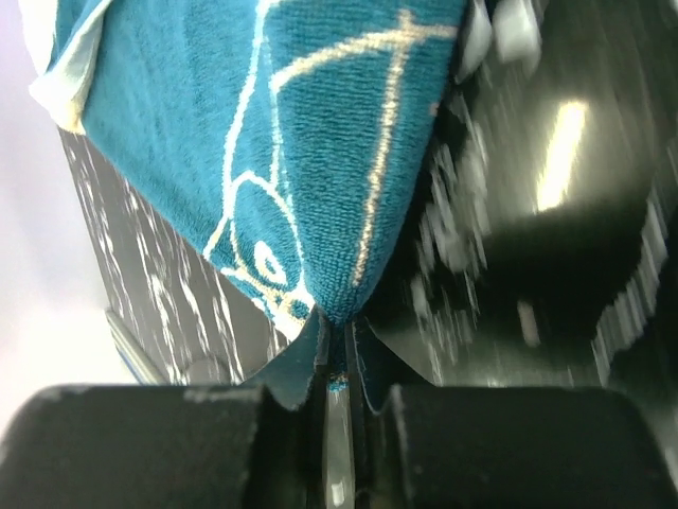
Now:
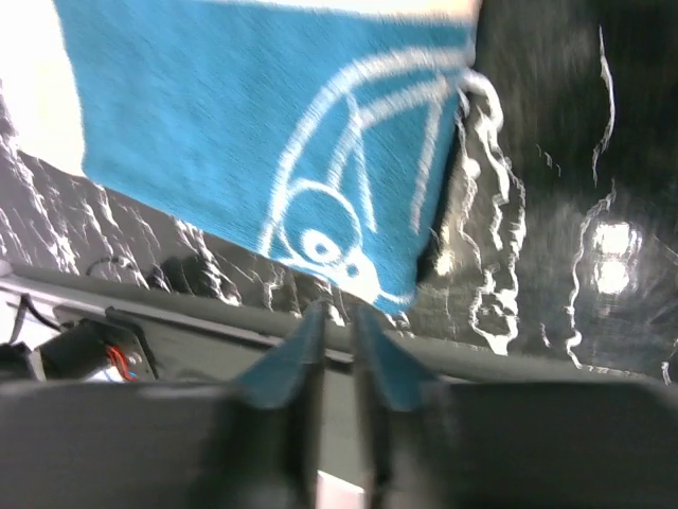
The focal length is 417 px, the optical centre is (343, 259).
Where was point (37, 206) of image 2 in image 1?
[165, 337]
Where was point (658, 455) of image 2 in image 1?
on the gripper
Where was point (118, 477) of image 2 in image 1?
on the gripper
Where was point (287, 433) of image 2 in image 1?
on the gripper
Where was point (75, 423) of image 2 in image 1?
on the gripper
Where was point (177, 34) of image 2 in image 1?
out of view
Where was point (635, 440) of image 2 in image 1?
on the gripper
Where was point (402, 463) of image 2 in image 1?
on the gripper
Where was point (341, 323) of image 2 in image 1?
out of view
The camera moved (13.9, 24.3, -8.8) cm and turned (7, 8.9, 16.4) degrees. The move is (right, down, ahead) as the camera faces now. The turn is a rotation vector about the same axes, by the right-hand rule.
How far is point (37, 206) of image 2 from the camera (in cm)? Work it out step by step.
In image 1: (165, 337)
Lens distortion: small
Without the rotation = (165, 337) rotated by (-7, -8.9, -16.4) degrees = (116, 463)
Shift in y = 463 - 206 = 257 px
Pixels from centre = 463 - 259 = 204 px
Depth = (focal length * move down - pixels from centre * move ahead) / shift = (417 * 24.3 - 204 * (-8.8)) / 257 = (10133.1 - (-1795.2)) / 257 = 11928.3 / 257 = 46.4 cm
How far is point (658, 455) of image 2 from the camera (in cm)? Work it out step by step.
In image 1: it moves with the camera, so can't triangulate
Estimated depth ≈ 3.1 cm
